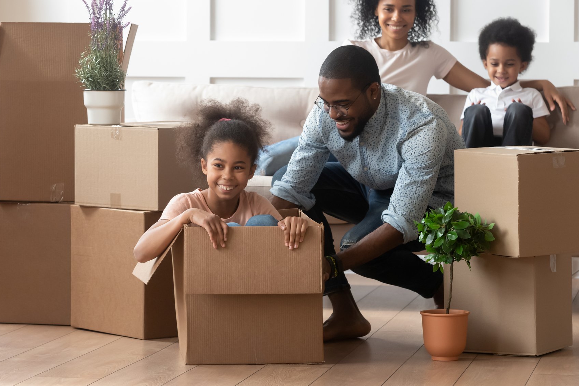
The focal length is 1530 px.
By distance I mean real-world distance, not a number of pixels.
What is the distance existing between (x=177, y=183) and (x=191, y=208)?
0.60m

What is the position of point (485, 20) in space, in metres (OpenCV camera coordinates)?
(0.88, -0.77, 6.85)

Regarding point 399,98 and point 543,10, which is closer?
point 399,98

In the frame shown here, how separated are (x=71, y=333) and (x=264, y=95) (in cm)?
202

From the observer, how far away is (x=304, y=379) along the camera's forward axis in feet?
11.6

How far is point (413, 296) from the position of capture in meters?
5.56

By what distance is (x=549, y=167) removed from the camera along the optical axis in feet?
12.2

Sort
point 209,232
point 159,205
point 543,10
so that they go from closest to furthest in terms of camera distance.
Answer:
1. point 209,232
2. point 159,205
3. point 543,10

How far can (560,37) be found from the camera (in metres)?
6.74

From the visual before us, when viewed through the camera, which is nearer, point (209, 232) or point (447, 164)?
point (209, 232)

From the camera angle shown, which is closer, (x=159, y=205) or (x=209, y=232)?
(x=209, y=232)

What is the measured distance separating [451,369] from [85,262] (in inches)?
50.0

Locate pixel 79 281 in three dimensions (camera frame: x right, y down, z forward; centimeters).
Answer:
(-62, 26, 451)

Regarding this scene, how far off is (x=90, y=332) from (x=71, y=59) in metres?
0.81

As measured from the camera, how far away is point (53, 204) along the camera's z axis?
4.62 m

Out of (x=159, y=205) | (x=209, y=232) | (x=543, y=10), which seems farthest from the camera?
(x=543, y=10)

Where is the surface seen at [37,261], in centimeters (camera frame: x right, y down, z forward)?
(-77, 21, 466)

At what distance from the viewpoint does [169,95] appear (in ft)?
20.6

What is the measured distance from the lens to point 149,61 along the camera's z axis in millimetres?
7239

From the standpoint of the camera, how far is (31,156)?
15.0ft

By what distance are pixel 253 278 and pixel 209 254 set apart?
4.5 inches

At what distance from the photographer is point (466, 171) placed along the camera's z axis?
3.91 m

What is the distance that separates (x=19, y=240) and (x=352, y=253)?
1217 millimetres
